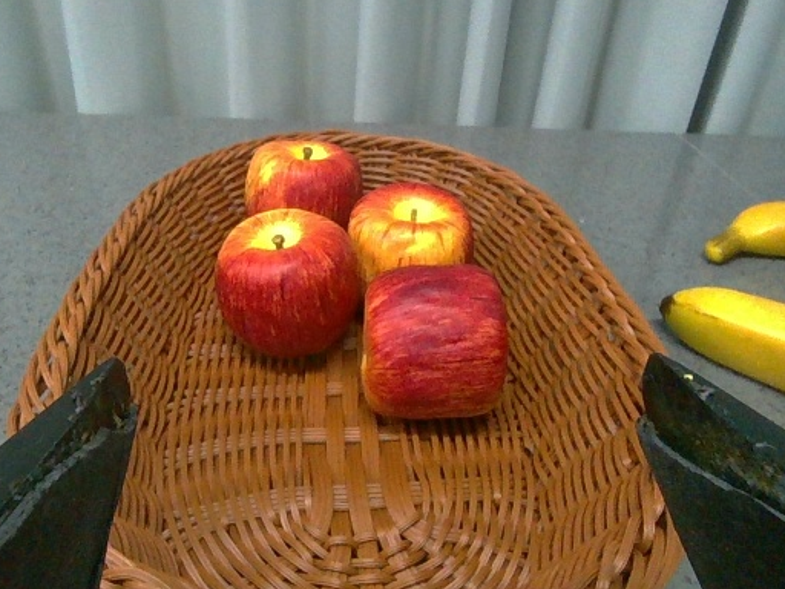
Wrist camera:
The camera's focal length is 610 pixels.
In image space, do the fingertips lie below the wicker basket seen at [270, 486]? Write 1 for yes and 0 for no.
0.
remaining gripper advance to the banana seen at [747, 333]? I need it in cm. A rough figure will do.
Approximately 17 cm.
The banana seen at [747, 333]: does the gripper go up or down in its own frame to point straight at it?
Down.
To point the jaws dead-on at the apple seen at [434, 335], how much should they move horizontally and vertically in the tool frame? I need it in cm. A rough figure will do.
Right: 4 cm, down: 9 cm.
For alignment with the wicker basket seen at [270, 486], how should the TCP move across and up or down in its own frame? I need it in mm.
Left: 29 mm, down: 145 mm.
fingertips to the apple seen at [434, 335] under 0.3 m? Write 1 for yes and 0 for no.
1
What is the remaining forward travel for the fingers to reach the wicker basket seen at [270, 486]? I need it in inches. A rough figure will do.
Approximately 3 in.
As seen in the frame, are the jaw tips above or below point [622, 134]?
Below.
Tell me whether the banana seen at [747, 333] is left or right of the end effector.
Right.
